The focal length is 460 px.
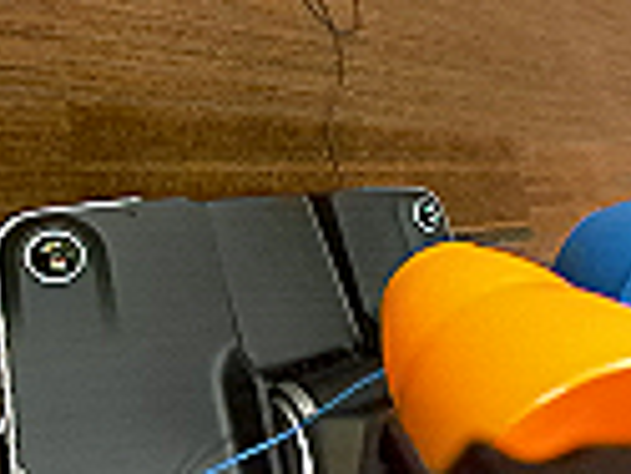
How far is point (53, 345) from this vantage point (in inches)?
17.86

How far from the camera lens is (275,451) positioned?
46.4 centimetres

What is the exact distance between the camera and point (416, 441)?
0.574 ft

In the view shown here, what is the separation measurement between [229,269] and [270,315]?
0.080 meters

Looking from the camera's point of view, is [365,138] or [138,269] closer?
[138,269]

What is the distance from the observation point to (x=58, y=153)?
0.743 metres

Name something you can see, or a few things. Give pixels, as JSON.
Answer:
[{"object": "orange bowl", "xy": [522, 355]}]

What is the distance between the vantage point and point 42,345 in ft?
1.475

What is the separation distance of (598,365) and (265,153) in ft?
2.412

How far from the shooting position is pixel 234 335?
20.77 inches

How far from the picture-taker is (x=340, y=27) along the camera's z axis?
3.171 ft

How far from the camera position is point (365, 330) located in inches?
25.06

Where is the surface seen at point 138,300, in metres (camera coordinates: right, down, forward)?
(-0.190, 0.068, 0.499)

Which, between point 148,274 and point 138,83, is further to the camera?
point 138,83

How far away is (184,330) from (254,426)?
12.8 cm

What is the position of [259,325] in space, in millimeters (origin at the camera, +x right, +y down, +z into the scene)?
(-71, 113, 586)

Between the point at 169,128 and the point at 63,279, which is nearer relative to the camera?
the point at 63,279

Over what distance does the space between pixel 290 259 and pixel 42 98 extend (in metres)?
0.493
